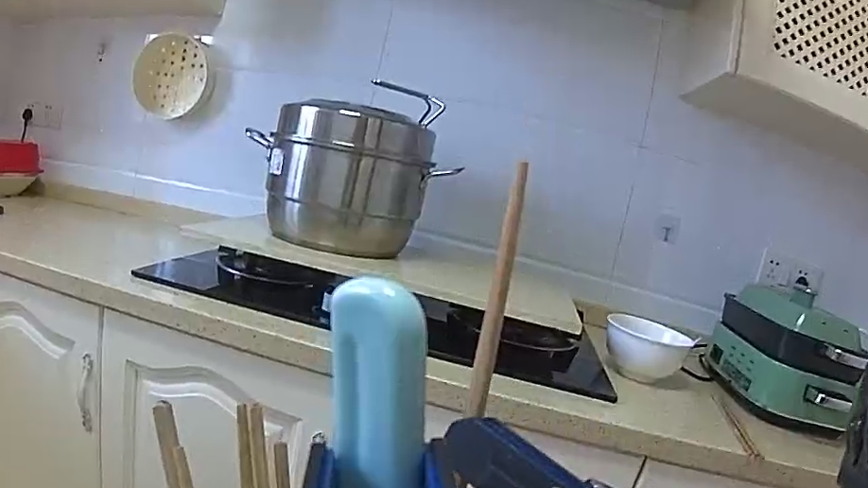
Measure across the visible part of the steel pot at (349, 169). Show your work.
Real size ≈ 28.9 cm
Edge pixels: (267, 199), (432, 156)
Size in pixels = √((432 − 267)² + (199 − 156)²) = 171 px
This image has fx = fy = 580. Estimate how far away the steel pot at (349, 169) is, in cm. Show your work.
Depth = focal length × real size ÷ size in pixels = 580 × 28.9 ÷ 171 = 98.0 cm
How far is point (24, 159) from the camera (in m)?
1.361
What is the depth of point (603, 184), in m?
1.155
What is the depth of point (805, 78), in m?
0.732
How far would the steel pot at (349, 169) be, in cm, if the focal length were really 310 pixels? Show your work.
Depth = focal length × real size ÷ size in pixels = 310 × 28.9 ÷ 171 = 52.4 cm
